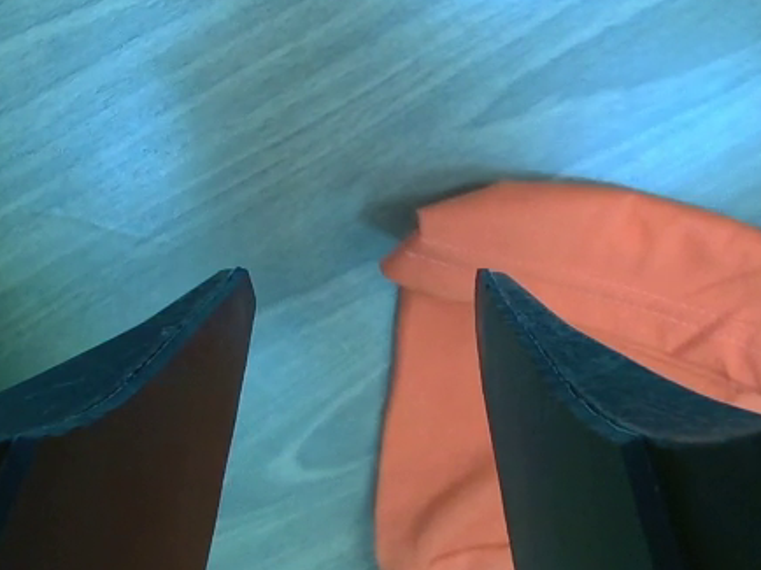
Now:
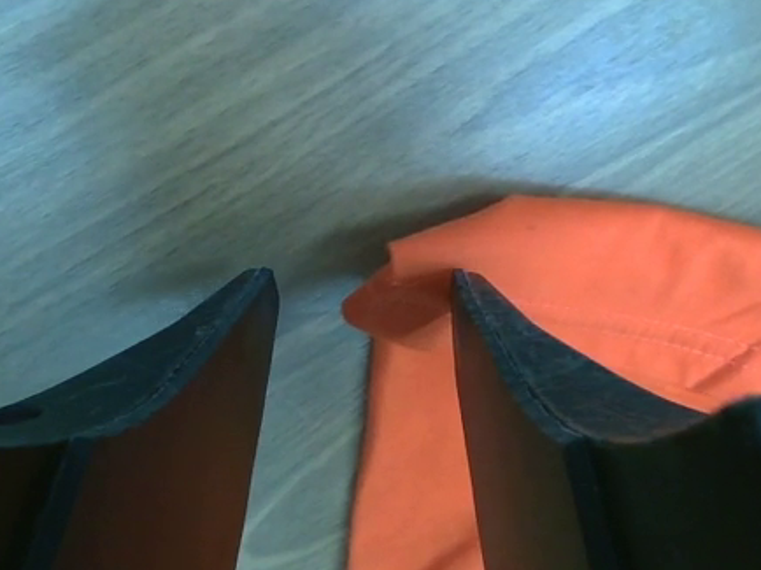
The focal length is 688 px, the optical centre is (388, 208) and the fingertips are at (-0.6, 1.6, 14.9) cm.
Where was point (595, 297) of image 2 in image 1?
[579, 265]
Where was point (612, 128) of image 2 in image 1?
[591, 129]
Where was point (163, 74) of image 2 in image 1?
[252, 76]
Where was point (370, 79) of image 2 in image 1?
[400, 84]
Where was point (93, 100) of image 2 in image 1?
[202, 94]
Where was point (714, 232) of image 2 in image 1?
[679, 215]
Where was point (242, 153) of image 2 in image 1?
[305, 136]
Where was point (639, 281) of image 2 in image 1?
[617, 253]
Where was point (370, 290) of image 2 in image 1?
[399, 249]
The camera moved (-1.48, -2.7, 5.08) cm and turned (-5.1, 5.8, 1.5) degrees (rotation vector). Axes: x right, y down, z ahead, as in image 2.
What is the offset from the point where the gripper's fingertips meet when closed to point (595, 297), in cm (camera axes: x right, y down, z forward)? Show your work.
Match in image 1: (579, 265)
Lens distortion: small
Without the rotation = (579, 265) rotated by (5.1, -5.8, -1.5) degrees = (506, 199)
Shift in y = 199 - 297 = -98 px
Pixels from centre = 199 - 208 = -9 px
Depth = (focal length * move down - pixels from centre * move ahead) / shift = (688 * (-2.7) - (-9) * 5.08) / (-98) = (-1857.6 - (-45.72)) / (-98) = -1811.88 / (-98) = 18.5 cm
Right of the camera = (x - centre x) * depth / focal length = (595 - 388) * 18.5 / 688 = 5.6 cm
Down from the camera = (y - centre y) * depth / focal length = (297 - 208) * 18.5 / 688 = 2.4 cm
Offset = (right, down, depth) - fingertips = (5.6, 2.4, 18.5) - (-0.6, 1.6, 14.9) = (6.2, 0.8, 3.6) cm
Between the fingers? no
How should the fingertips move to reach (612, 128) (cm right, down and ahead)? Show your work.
Match in image 1: (591, 129)
Lens distortion: small
Without the rotation = (591, 129) rotated by (5.1, -5.8, -1.5) degrees = (517, 64)
Shift in x = 517 - 612 = -95 px
Pixels from centre = 517 - 388 = 129 px
Depth = (focal length * move right - pixels from centre * move ahead) / shift = (688 * (-1.48) - 129 * 5.08) / (-95) = (-1018.24 - 655.32) / (-95) = -1673.56 / (-95) = 17.6 cm
Right of the camera = (x - centre x) * depth / focal length = (612 - 388) * 17.6 / 688 = 5.7 cm
Down from the camera = (y - centre y) * depth / focal length = (128 - 208) * 17.6 / 688 = -2.0 cm
Offset = (right, down, depth) - fingertips = (5.7, -2.0, 17.6) - (-0.6, 1.6, 14.9) = (6.3, -3.6, 2.7) cm
Between the fingers? no
